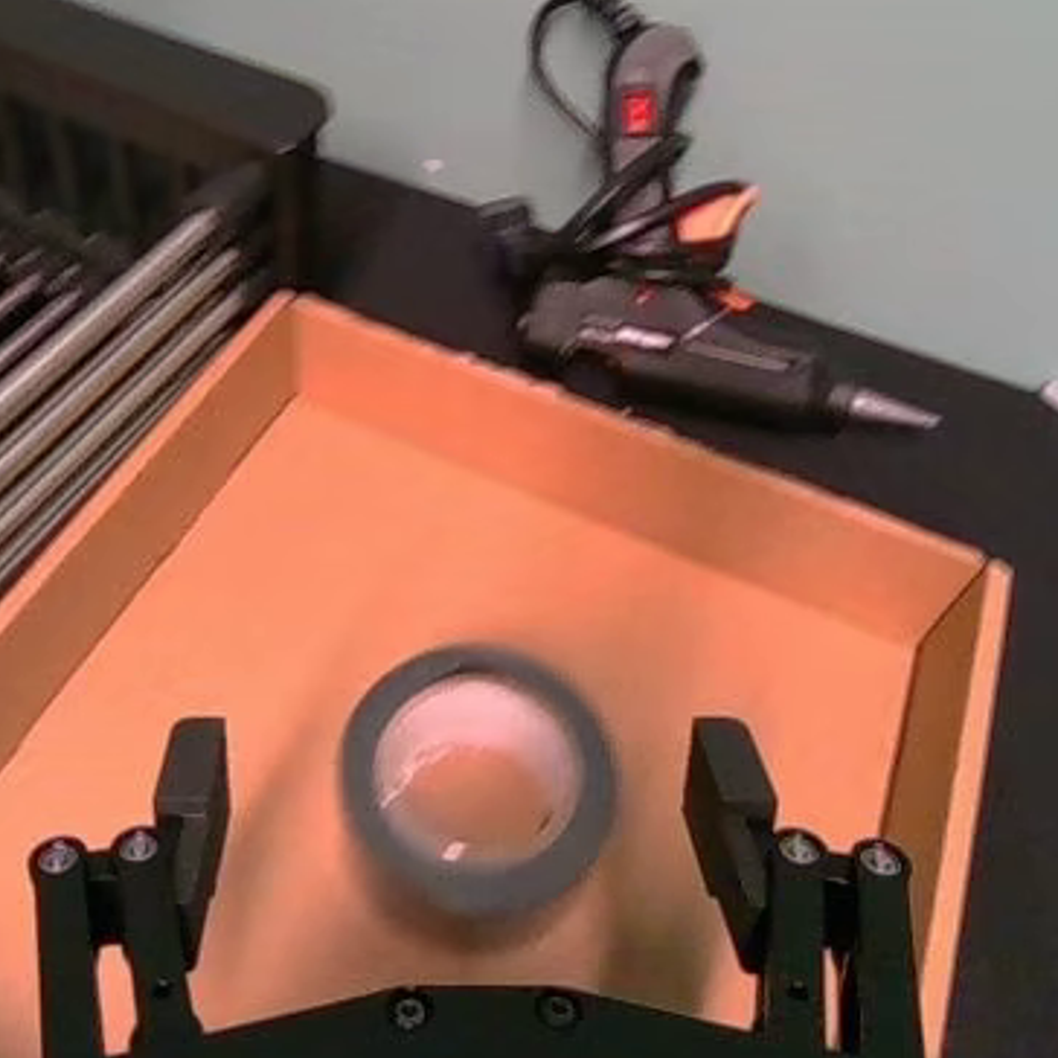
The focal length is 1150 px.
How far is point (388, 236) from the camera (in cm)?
41.1
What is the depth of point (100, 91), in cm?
31.4
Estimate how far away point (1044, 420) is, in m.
0.359
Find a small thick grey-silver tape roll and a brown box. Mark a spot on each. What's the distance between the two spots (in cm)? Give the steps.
Small thick grey-silver tape roll: pixel (466, 699), depth ≈ 26.0 cm
Brown box: pixel (358, 501), depth ≈ 32.5 cm
Difference in the image plane ≈ 4.8 cm
Depth difference = 32.5 − 26.0 = 6.5 cm
Distance = √(difference in the image plane² + depth difference²) = √(4.8² + 6.5²) = 8.1 cm
